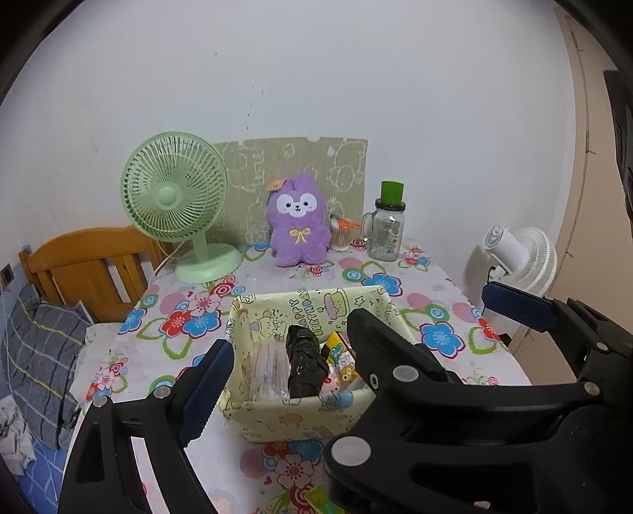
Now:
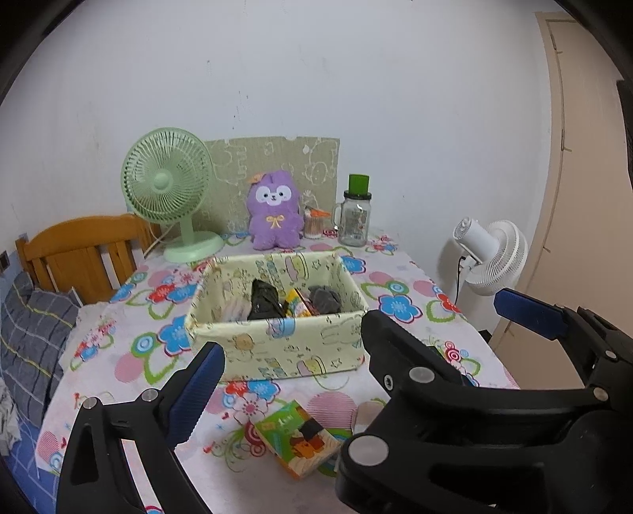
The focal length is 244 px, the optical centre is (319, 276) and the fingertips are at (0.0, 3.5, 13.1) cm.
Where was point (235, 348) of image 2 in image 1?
[280, 422]
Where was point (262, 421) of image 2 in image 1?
[310, 488]
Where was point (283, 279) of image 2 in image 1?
[321, 318]
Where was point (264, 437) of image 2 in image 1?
[314, 505]
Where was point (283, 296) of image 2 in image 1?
[321, 337]
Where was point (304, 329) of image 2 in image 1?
[361, 401]
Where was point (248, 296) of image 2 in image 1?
[280, 338]
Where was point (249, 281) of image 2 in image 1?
[282, 321]
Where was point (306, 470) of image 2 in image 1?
out of view
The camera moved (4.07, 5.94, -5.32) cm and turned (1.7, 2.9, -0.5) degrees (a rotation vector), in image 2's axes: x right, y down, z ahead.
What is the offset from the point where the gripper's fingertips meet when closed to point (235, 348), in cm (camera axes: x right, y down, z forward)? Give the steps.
In image 1: (280, 422)
Lens distortion: too large to triangulate
Estimated depth ≈ 23.1 cm
Right of the camera ≈ -8.5 cm
Down from the camera ≈ 7.3 cm
From the fingertips = (right, down, depth) − fingertips = (-8.5, 7.3, 23.1) − (0.0, 3.5, 13.1) = (-8.5, 3.8, 10.0) cm
Between the fingers? no
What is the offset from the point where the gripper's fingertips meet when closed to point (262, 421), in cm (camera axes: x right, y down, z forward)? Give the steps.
In image 1: (310, 488)
Lens distortion: too large to triangulate
Estimated depth ≈ 20.4 cm
Right of the camera ≈ -5.6 cm
Down from the camera ≈ 14.2 cm
From the fingertips = (right, down, depth) − fingertips = (-5.6, 14.2, 20.4) − (0.0, 3.5, 13.1) = (-5.6, 10.7, 7.3) cm
Between the fingers? no
